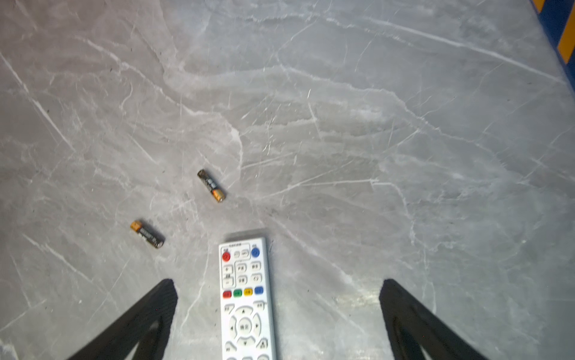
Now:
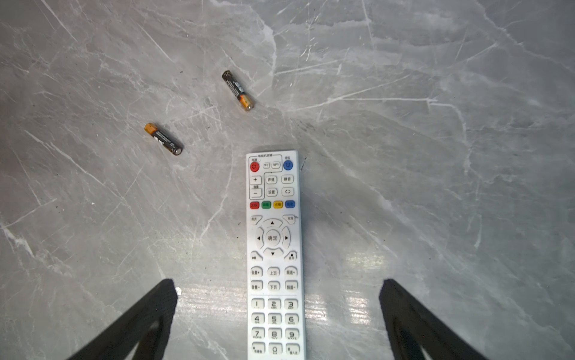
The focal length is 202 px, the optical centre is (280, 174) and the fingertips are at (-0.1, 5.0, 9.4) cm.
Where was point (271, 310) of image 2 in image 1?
out of view
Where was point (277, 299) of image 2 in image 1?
out of view
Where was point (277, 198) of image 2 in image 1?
[247, 285]
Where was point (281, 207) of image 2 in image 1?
[251, 294]
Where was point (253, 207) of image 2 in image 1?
[226, 297]
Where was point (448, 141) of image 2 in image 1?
[393, 215]
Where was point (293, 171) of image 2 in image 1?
[260, 258]
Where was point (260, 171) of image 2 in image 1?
[231, 260]
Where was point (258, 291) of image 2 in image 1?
out of view
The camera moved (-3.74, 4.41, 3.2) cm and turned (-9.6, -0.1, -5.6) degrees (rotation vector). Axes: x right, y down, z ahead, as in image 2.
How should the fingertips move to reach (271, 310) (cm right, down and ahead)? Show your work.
In image 1: out of view, so can't triangulate
Depth ≈ 16.8 cm
Right of the camera ≈ -0.7 cm
Down from the camera ≈ 10.7 cm
Offset = (right, down, depth) − fingertips = (-0.7, 10.7, 16.8) − (-0.1, 5.0, 9.4) = (-0.6, 5.7, 7.4) cm
Would the fingertips close on that exact spot? no
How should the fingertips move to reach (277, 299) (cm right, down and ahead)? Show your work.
In image 1: out of view, so can't triangulate
Depth ≈ 16.7 cm
Right of the camera ≈ -0.2 cm
Down from the camera ≈ 9.7 cm
Offset = (right, down, depth) − fingertips = (-0.2, 9.7, 16.7) − (-0.1, 5.0, 9.4) = (-0.1, 4.7, 7.3) cm
Would the fingertips close on that exact spot? no
